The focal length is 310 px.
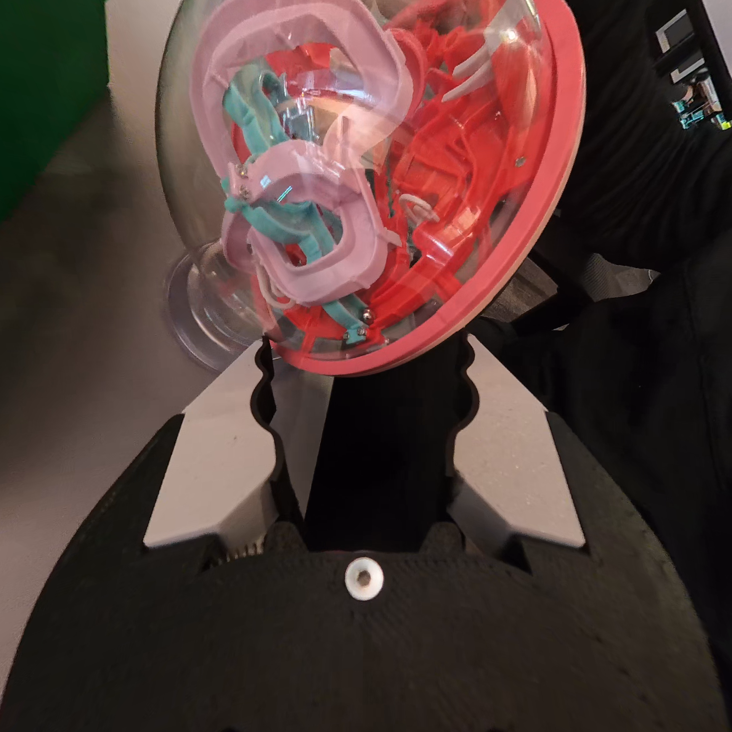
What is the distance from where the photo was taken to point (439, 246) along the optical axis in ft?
0.298

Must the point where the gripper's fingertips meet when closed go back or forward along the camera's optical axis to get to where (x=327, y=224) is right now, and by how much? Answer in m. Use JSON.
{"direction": "back", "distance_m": 0.050}

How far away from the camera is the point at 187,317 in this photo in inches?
7.77

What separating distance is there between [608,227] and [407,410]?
30.6 cm

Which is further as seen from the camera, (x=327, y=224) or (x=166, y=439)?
(x=327, y=224)

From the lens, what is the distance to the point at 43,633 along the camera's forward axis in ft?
0.153

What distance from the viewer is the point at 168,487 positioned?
68mm

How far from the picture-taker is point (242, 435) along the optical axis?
80mm

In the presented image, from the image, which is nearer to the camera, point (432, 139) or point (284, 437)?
point (432, 139)

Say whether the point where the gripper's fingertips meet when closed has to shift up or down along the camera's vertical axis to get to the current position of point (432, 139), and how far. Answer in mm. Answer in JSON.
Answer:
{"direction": "up", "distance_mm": 49}

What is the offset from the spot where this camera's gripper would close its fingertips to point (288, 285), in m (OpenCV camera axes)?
(-0.026, -0.011, -0.051)

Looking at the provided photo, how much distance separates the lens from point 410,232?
0.093 metres

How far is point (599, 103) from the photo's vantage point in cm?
27.4

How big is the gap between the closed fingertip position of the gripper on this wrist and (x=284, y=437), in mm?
106

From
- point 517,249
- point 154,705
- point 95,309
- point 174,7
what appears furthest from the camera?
point 174,7

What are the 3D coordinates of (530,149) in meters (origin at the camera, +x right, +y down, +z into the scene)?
(0.044, -0.058, 0.083)

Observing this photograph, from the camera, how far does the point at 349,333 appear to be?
0.104m

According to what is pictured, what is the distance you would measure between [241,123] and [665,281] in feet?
1.102

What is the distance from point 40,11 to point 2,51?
1.08 inches

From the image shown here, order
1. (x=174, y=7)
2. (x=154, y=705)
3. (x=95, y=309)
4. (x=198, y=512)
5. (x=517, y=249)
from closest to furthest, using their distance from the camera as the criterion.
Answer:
(x=154, y=705) < (x=198, y=512) < (x=517, y=249) < (x=95, y=309) < (x=174, y=7)

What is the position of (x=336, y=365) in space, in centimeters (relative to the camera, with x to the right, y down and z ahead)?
(-1.1, 0.0, 11.3)

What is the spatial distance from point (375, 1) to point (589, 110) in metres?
0.307

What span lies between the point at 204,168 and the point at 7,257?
5.43 inches

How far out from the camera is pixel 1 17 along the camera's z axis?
110mm

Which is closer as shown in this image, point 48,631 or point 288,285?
point 48,631

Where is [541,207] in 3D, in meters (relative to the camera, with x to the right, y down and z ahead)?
(0.046, -0.042, 0.081)

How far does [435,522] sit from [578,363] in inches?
7.34
